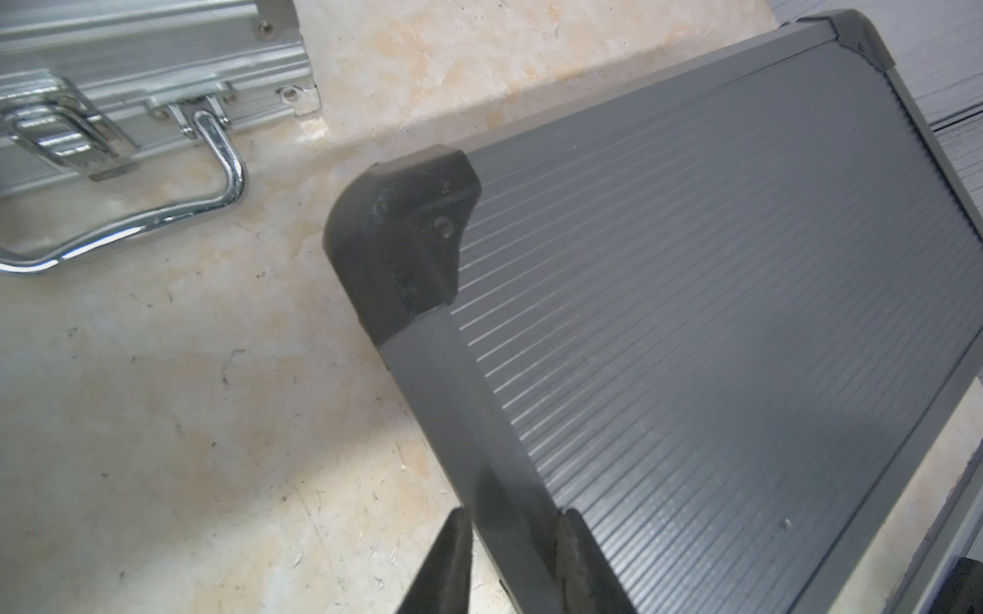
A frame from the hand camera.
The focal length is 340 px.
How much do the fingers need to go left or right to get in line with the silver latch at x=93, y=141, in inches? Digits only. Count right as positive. -6.5
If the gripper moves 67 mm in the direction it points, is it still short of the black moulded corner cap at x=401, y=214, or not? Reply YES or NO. NO
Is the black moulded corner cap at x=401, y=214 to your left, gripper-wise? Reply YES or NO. YES
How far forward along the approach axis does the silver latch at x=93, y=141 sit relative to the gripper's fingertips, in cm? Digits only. 9.2
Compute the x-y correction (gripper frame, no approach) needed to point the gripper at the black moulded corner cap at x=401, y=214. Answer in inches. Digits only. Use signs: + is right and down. -1.1, -2.7
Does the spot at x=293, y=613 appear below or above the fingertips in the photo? below
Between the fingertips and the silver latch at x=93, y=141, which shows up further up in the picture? the silver latch at x=93, y=141
